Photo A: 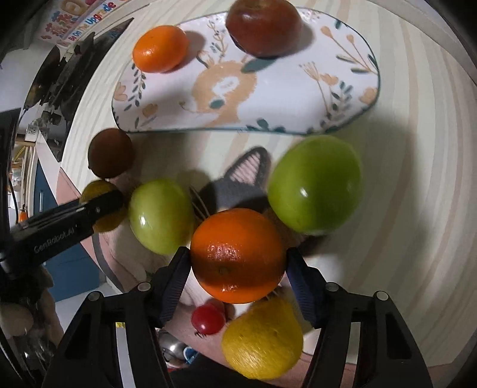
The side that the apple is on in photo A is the right.
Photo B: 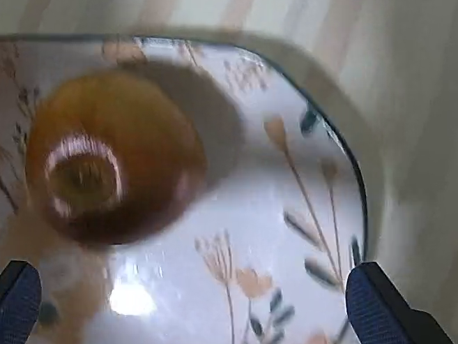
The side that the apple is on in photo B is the left.
